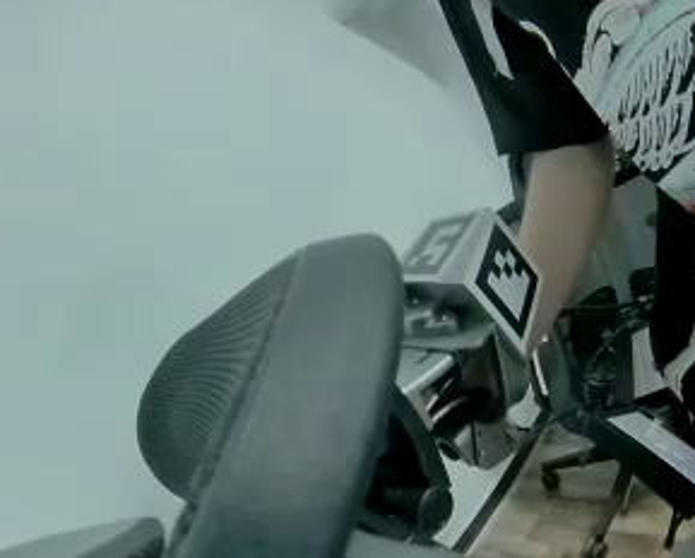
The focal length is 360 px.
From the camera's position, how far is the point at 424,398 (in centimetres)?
21.2

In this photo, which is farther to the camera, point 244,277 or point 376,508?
point 244,277

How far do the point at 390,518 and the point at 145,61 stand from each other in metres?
1.164

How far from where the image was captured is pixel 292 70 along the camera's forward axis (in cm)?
121.0

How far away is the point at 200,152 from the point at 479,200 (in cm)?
121.8

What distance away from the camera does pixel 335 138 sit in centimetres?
121.0

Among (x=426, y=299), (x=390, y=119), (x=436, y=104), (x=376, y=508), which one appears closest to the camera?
(x=376, y=508)

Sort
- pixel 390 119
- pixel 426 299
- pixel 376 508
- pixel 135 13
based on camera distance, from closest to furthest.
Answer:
pixel 376 508 → pixel 426 299 → pixel 135 13 → pixel 390 119

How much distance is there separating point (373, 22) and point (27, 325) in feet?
6.465

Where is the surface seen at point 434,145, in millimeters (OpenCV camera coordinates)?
(372, -543, 1582)

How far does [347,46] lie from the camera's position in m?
1.485

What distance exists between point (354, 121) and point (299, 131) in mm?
272

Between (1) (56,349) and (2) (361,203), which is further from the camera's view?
(2) (361,203)

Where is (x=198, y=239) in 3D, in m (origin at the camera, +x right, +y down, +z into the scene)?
(-0.333, -0.100, 0.792)

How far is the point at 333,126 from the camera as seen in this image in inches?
48.27

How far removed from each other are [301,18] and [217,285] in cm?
124.3

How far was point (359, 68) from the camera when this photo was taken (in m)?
1.467

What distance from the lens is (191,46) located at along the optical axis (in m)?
0.984

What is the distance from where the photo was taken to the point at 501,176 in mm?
1909

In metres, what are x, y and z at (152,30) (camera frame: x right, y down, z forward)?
(-0.512, -0.799, 0.920)

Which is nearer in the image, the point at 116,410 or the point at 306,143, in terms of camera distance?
the point at 116,410

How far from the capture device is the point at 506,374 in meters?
0.228

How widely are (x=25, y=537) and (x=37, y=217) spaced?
66.8cm
